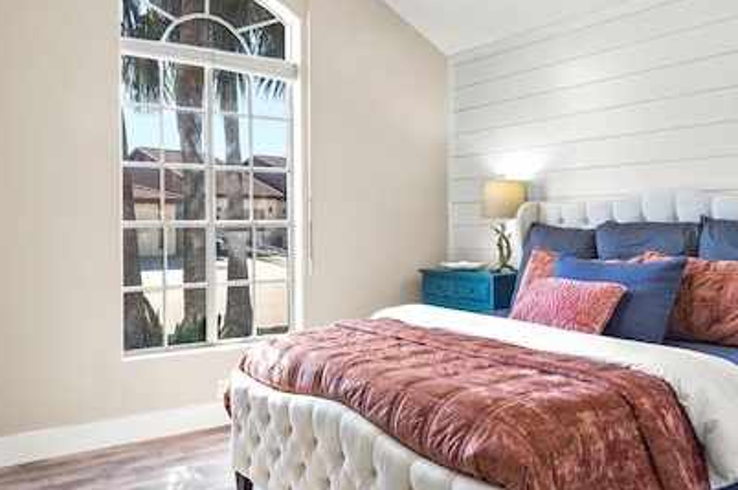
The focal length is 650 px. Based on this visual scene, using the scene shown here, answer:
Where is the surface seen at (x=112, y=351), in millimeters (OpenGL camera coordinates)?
(-1496, -620, -3681)

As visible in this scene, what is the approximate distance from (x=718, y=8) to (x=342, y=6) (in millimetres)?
2326

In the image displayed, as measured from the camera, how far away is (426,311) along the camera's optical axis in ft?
11.0

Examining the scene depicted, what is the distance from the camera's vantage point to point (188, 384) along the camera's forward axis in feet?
13.0

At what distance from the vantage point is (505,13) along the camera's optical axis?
4.35m

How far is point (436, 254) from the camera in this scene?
5.10 meters

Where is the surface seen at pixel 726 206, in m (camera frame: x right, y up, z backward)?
(1.80, 0.20, -3.44)

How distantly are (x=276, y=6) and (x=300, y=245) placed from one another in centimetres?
165

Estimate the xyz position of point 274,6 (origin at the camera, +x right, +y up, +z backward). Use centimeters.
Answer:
(-65, 165, -433)

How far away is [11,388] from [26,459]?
394 mm

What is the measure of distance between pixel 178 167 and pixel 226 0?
3.89 feet

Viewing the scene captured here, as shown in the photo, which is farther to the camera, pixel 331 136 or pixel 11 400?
pixel 331 136

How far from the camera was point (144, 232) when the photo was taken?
12.8ft

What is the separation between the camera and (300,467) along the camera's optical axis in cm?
251

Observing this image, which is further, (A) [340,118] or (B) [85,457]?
(A) [340,118]

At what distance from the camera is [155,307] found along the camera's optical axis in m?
3.95

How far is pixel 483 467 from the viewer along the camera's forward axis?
1776mm

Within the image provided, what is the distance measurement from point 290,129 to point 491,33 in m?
1.58

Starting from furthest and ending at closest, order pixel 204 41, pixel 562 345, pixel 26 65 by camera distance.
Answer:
pixel 204 41 → pixel 26 65 → pixel 562 345

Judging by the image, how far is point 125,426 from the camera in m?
3.71

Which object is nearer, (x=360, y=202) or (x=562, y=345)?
(x=562, y=345)

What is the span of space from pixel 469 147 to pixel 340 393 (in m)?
3.04

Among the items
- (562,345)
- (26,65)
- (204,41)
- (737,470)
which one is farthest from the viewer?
(204,41)
